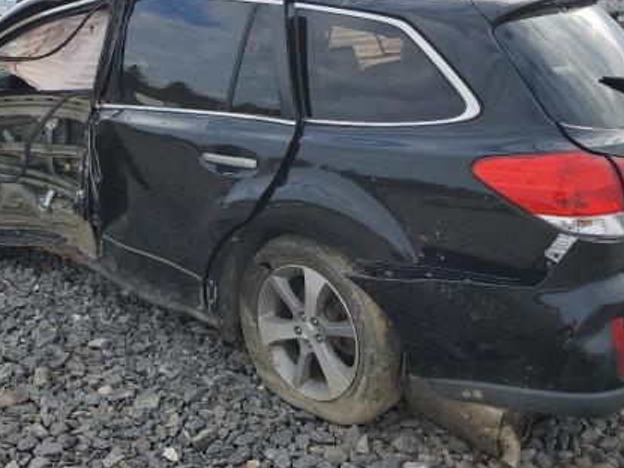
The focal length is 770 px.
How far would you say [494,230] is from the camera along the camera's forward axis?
2452 mm

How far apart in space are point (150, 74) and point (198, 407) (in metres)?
1.46

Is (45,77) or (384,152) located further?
(45,77)

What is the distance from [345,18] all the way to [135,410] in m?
1.77

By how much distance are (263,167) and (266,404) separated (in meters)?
1.01

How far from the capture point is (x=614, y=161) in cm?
244

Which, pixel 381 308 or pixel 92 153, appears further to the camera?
pixel 92 153

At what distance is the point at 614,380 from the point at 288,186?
49.9 inches

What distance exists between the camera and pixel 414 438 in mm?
3030

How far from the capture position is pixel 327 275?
9.29ft

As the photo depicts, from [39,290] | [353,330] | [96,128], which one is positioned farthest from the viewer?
[39,290]

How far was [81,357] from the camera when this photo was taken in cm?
357

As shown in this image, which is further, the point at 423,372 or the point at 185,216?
the point at 185,216

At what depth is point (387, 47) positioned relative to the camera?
106 inches

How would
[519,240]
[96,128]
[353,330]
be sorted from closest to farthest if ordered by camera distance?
1. [519,240]
2. [353,330]
3. [96,128]

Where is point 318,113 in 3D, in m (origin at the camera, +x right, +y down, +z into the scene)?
(0.02, -0.45, 2.84)

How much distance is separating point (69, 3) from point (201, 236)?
4.68 ft

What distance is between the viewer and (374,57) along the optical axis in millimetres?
2726

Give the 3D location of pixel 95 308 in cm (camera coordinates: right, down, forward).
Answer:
(-114, 39, 404)

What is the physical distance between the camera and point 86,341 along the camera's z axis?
3.71 m

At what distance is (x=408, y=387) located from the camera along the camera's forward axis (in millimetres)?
2815

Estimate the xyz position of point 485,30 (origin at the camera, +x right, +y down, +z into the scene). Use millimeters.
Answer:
(577, -678, 2560)

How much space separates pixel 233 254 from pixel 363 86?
34.5 inches
